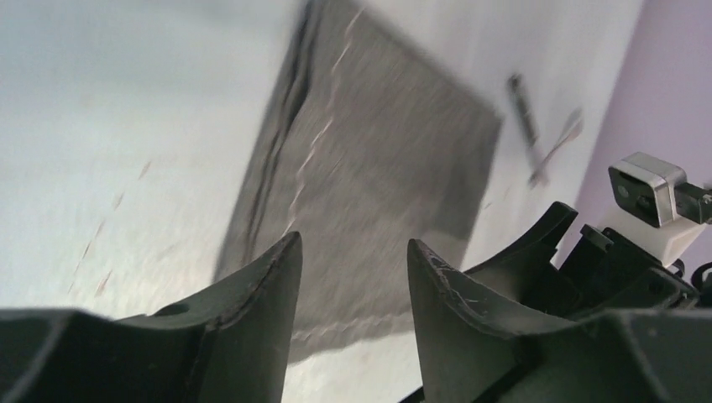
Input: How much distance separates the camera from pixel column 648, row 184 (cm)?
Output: That's 23.2 centimeters.
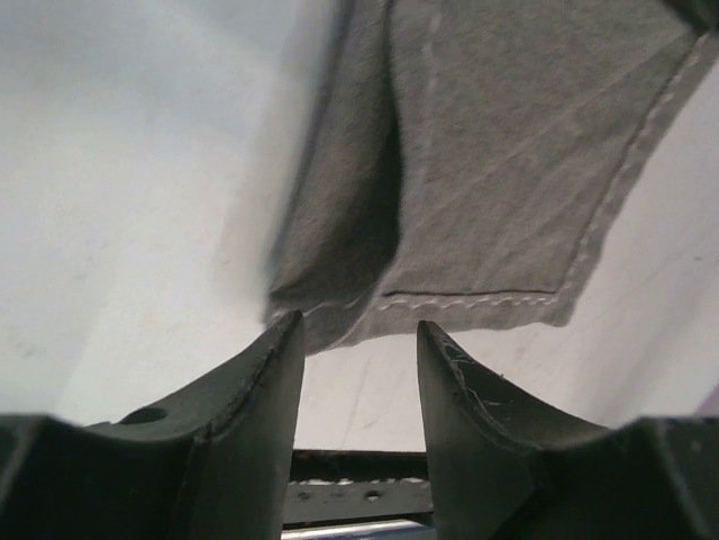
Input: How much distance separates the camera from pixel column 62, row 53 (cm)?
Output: That's 15.2 centimeters.
